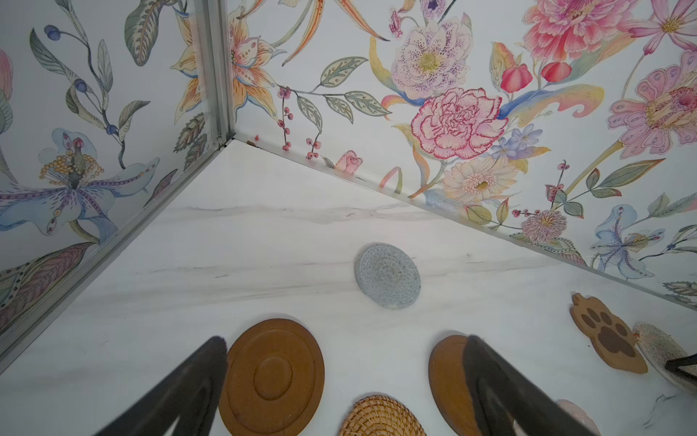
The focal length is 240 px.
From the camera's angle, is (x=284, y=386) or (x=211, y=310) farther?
(x=211, y=310)

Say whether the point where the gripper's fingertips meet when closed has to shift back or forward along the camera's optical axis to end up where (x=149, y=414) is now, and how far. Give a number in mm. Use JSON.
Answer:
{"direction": "back", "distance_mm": 33}

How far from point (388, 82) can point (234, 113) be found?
0.322 meters

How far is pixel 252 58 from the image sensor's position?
0.442m

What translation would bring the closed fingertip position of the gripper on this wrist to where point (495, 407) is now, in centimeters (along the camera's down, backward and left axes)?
(0.8, 1.5, -5.0)

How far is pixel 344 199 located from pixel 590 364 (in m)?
0.466

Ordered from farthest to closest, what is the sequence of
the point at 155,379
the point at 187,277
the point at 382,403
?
the point at 187,277 → the point at 382,403 → the point at 155,379

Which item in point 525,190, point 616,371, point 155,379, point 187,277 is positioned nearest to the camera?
point 155,379

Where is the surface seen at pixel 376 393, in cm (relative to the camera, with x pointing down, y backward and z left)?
(19.7, -28.4, -3.7)

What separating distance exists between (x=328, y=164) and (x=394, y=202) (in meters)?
0.168

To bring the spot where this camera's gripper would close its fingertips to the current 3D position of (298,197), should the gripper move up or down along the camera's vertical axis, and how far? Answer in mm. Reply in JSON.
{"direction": "up", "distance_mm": 76}

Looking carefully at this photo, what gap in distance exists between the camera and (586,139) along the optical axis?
0.425m

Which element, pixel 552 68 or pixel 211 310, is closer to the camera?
pixel 211 310

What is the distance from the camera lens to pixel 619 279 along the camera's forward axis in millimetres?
577

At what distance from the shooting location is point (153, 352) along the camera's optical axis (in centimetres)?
25.3

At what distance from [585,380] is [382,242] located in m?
0.353

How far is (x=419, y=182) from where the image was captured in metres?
0.536

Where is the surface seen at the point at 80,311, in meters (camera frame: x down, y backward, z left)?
(0.099, -0.257, 0.279)

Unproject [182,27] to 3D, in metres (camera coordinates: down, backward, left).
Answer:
(-0.258, -0.366, 0.243)

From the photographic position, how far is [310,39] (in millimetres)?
406

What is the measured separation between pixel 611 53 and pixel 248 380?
2.015ft

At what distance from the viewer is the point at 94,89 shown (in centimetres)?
28.1

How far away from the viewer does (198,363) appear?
0.079 meters

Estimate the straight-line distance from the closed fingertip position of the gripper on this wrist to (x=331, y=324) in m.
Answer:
0.241

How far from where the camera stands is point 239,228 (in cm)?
37.2

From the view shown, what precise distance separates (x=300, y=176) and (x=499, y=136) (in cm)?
37.7

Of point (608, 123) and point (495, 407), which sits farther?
point (608, 123)
